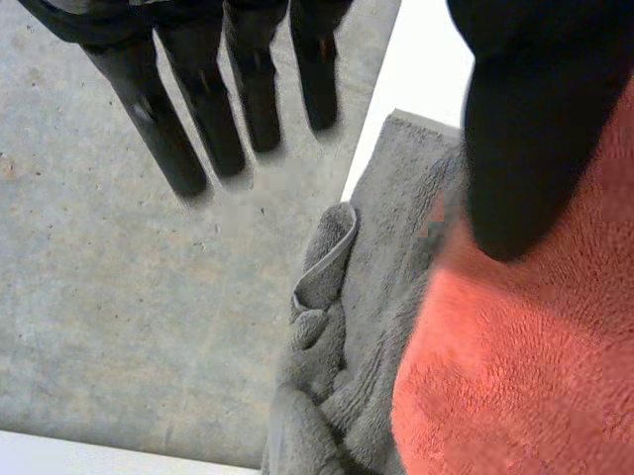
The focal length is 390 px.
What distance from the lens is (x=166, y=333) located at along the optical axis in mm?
524

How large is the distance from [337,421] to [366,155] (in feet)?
1.108

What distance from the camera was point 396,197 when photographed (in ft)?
0.959

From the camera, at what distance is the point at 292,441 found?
21.5 cm

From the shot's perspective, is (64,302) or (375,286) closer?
(375,286)

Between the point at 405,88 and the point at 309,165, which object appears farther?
the point at 309,165

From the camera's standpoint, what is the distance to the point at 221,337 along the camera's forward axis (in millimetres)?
539

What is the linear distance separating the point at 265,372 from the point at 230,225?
0.217 meters

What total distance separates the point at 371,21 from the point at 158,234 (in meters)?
0.410

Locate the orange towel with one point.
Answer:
[525,376]

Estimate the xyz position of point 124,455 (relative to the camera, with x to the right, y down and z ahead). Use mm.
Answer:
(-252, 280, 501)

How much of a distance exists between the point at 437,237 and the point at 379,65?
0.407 metres

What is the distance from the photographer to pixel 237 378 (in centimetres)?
54.9

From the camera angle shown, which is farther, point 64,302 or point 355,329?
point 64,302

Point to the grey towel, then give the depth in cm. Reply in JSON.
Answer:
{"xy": [366, 317], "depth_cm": 30.0}

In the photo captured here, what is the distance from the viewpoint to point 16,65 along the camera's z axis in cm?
45.7

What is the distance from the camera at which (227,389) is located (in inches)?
21.58

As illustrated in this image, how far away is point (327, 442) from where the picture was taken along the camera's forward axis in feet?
0.680

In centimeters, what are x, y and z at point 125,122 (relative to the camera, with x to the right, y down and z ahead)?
(-24.2, -14.9, 48.6)
